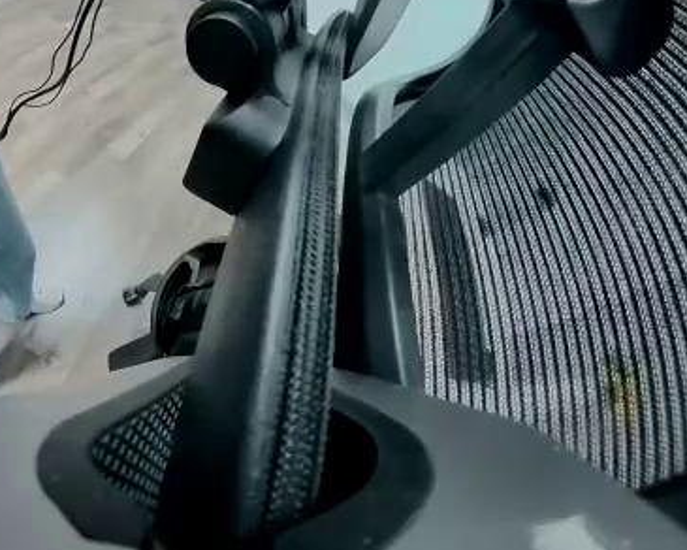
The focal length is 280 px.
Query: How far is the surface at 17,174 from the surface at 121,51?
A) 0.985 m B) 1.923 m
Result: A
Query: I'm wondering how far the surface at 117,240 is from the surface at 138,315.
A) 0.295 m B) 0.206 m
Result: A
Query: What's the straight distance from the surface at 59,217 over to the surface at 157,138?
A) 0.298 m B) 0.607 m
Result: B
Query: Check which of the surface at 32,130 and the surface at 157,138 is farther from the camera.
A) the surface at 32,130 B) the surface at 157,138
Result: B
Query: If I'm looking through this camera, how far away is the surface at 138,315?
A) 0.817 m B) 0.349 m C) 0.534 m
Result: A
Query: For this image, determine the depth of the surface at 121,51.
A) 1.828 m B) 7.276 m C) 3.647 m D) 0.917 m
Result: D
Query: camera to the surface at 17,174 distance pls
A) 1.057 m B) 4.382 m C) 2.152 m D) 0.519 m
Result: D
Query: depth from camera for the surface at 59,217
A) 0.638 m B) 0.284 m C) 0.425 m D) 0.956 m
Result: A
